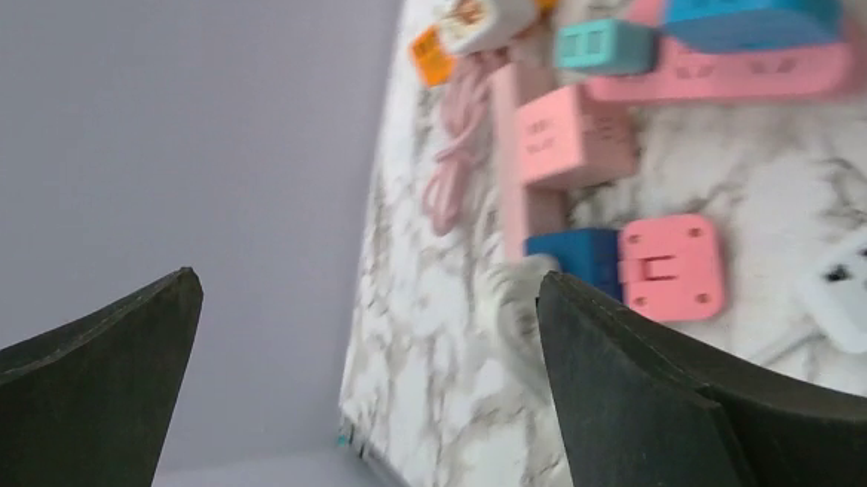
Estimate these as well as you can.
my fingertips and the white plug @ 486,2: how far apart? Answer in cm. Format: JSON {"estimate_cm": 34.1}
With respect to the gripper, is the blue plastic cube socket @ 772,9 located on the left or on the right? Format: JSON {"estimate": "right"}
Check: the pink plastic cube socket @ 670,257 lies to the left of the end effector? Format: JSON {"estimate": false}
Is the blue plastic cube socket @ 772,9 beyond where the jaws end up after a 17 cm advance along their pointing direction? Format: JSON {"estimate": false}
Tell me the along-axis distance from the gripper's tips to the pink plastic cube socket @ 670,257. Answer in cm. Format: JSON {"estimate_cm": 13.0}
